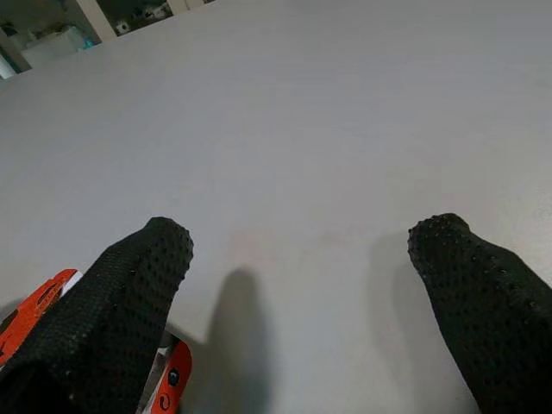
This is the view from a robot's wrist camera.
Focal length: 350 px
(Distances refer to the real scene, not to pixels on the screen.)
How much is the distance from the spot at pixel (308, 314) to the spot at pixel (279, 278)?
The spot at pixel (308, 314) and the spot at pixel (279, 278) sit about 1.9cm from each other.
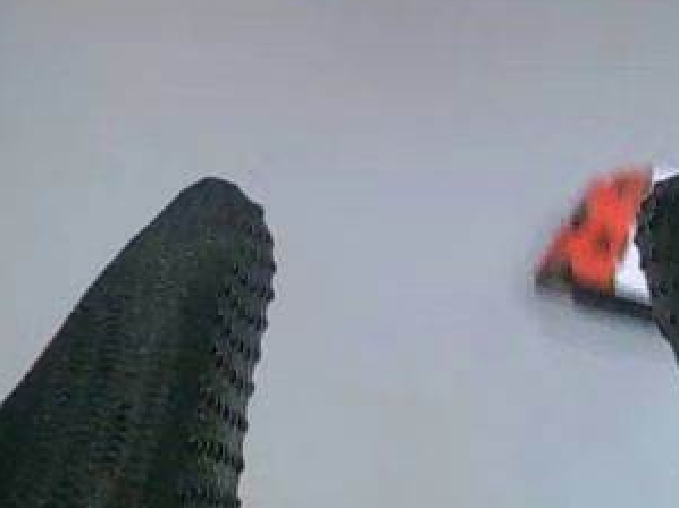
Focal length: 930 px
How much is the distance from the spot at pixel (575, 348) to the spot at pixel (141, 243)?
The spot at pixel (575, 348) and the spot at pixel (141, 243) sit about 18.7cm from each other.
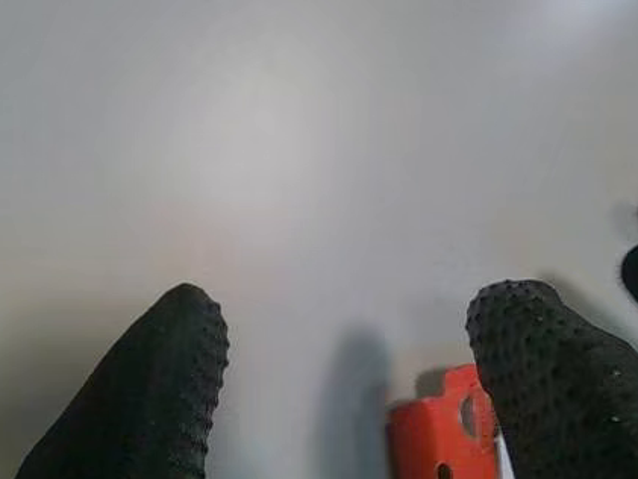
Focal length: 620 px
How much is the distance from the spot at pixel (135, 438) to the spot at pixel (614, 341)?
The spot at pixel (135, 438) and the spot at pixel (614, 341) sit about 5.8cm from each other.
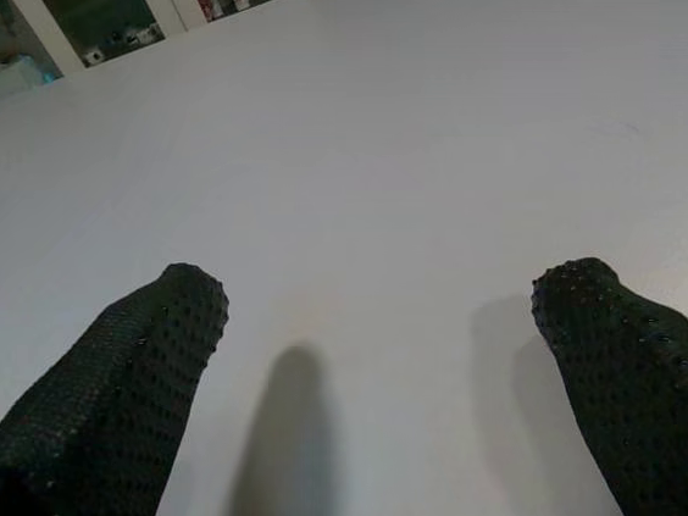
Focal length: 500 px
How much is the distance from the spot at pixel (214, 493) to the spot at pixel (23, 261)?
The spot at pixel (214, 493) and the spot at pixel (23, 261) sit about 18.9cm from each other.
